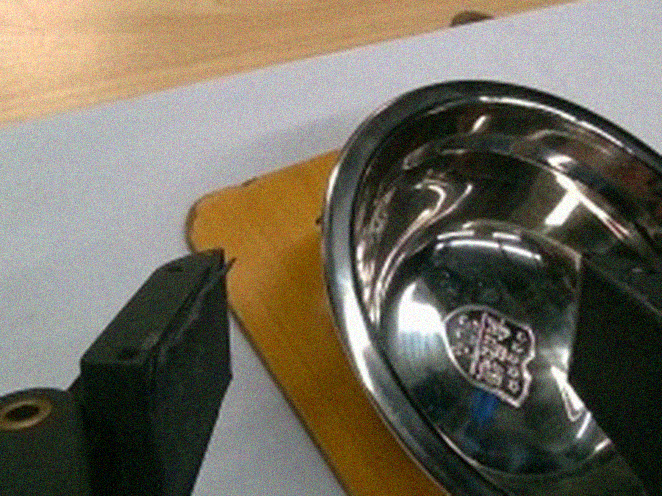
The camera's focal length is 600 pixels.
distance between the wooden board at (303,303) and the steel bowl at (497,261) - 2.7 in
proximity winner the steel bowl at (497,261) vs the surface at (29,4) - The steel bowl at (497,261)
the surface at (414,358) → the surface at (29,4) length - 8.1 in
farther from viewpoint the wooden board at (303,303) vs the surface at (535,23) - The surface at (535,23)
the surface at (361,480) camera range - 6.0 in
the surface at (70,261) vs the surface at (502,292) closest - The surface at (70,261)
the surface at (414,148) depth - 6.7 in
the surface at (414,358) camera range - 6.9 in
